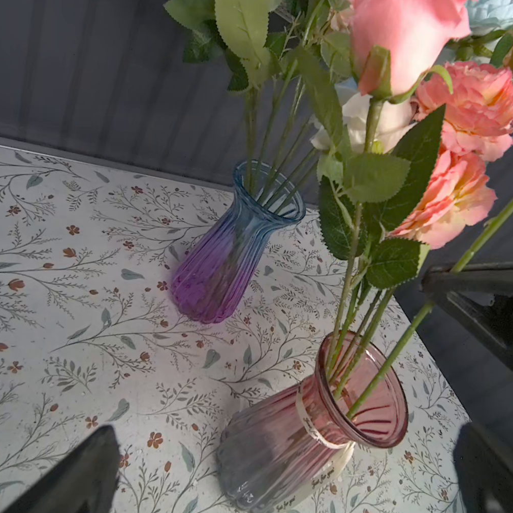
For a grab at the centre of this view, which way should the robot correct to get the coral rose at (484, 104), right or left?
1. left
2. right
2
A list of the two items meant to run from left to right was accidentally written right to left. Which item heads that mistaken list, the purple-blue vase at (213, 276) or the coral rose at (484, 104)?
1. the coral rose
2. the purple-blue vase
1
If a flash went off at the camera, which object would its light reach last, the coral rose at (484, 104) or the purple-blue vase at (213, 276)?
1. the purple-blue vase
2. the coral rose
1
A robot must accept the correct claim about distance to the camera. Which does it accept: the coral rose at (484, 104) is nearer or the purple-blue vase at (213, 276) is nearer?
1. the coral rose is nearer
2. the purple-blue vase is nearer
1
